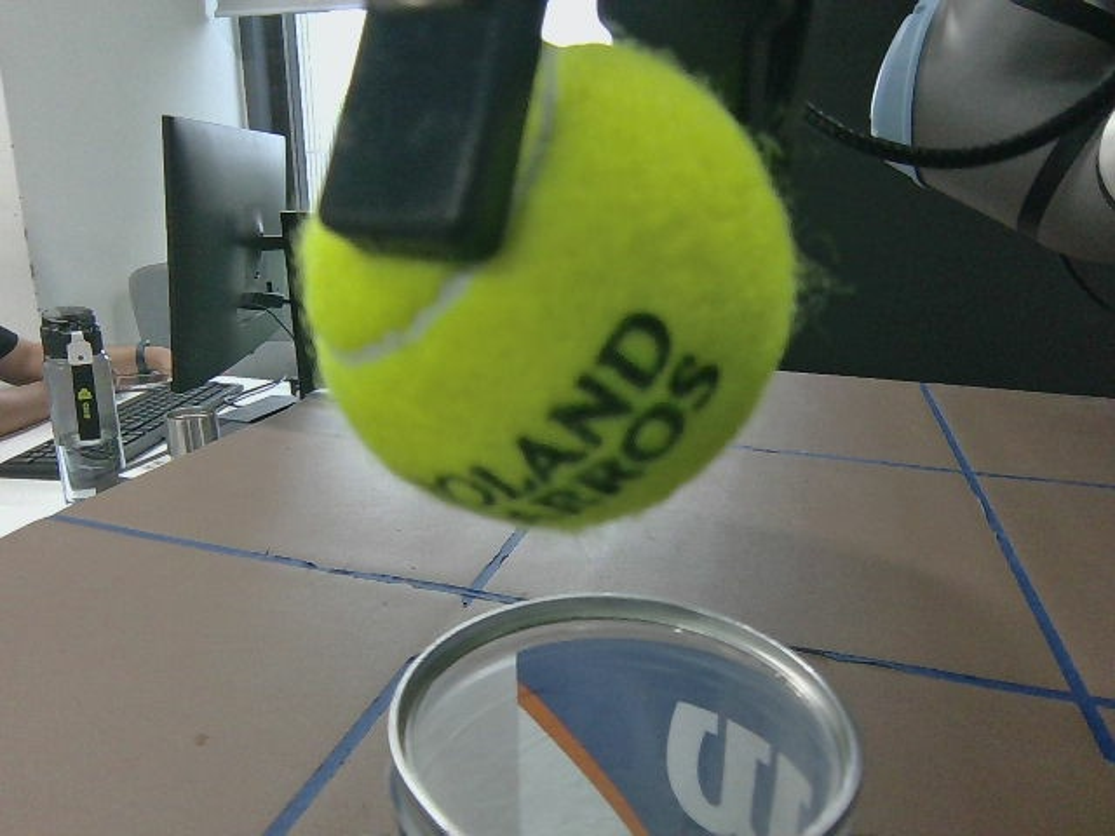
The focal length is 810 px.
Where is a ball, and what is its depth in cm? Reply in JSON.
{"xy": [551, 382], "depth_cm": 12.2}
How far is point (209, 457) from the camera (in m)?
0.87
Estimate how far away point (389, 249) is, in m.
0.12
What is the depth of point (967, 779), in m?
0.42
